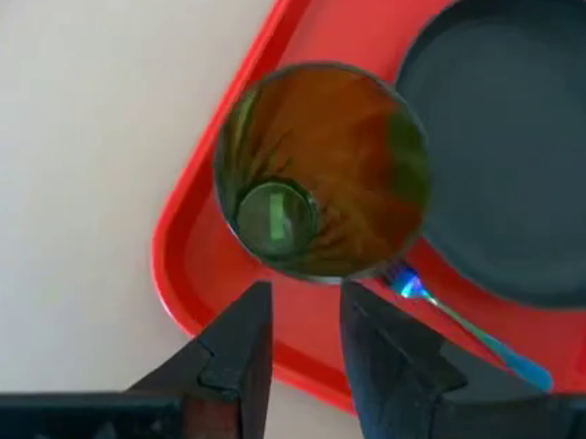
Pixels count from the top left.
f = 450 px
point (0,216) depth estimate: 29.5 centimetres
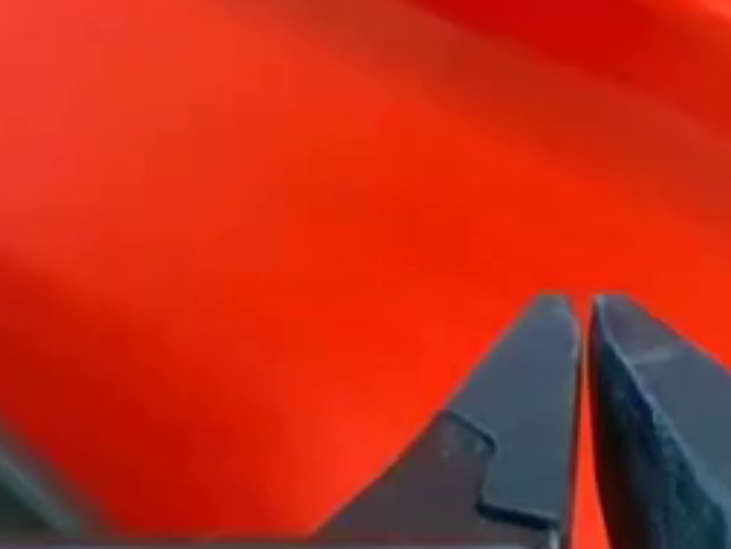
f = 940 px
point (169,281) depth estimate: 18.0 centimetres
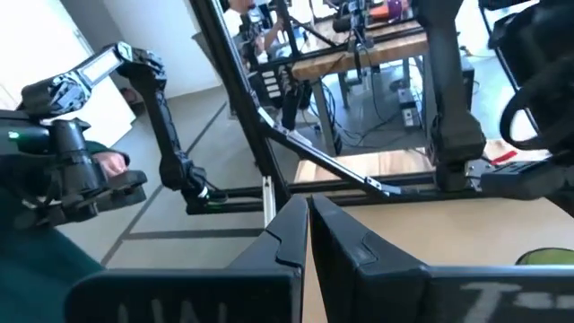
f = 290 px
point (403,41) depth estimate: 159.3 centimetres
